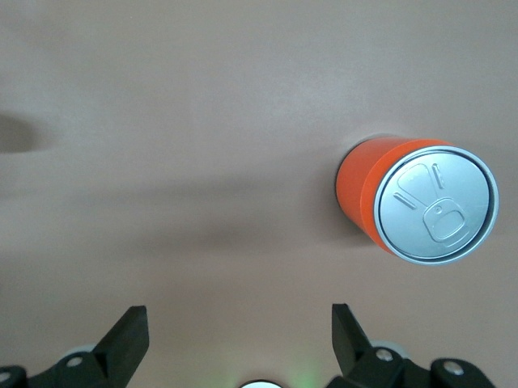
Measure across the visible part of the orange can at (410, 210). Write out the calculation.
Physical span ≈ 16.3 cm
Endpoints: (392, 252), (441, 140)
Span in the image = √((441 − 392)² + (252 − 140)²) = 122 px
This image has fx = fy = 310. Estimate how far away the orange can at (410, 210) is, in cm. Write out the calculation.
Depth = focal length × physical span / span in the image = 310 × 16.3 / 122 = 41.4 cm
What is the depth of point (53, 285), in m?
0.686
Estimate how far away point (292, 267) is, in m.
0.655
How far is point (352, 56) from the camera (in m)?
0.565
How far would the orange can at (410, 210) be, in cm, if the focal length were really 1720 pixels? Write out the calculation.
Depth = focal length × physical span / span in the image = 1720 × 16.3 / 122 = 229.8 cm
